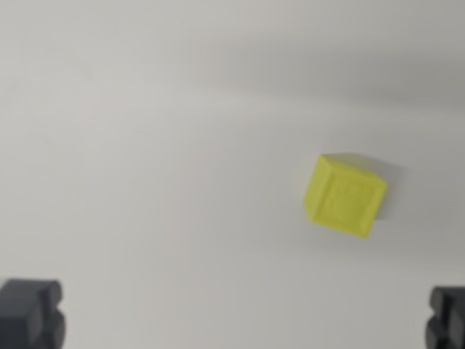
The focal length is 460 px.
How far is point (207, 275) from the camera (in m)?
0.484
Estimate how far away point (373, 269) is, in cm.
48.7
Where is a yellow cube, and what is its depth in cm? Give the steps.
Pixel: (344, 197)
Endpoints: (308, 185), (378, 208)
Apparent size = √((378 - 308)² + (208 - 185)²) = 74 px
True size ≈ 6.9 cm
Distance = focal length × true size / apparent size = 460 × 6.9 / 74 = 42.9 cm
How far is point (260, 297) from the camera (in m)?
0.491
